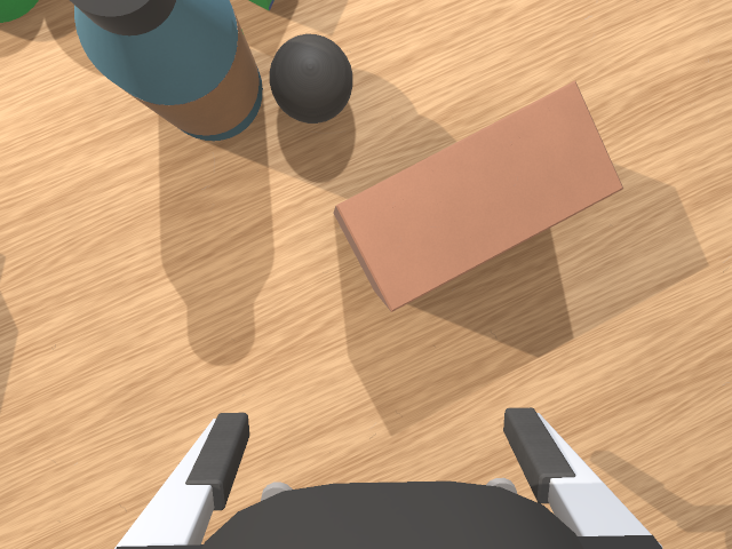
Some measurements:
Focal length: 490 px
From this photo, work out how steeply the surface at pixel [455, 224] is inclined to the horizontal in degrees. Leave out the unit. 0
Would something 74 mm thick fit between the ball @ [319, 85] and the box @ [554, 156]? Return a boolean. false
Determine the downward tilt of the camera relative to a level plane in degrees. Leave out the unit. 83
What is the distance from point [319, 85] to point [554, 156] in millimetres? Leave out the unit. 105
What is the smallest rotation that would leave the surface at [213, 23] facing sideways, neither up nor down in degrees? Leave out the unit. 29
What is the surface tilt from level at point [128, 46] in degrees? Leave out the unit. 61
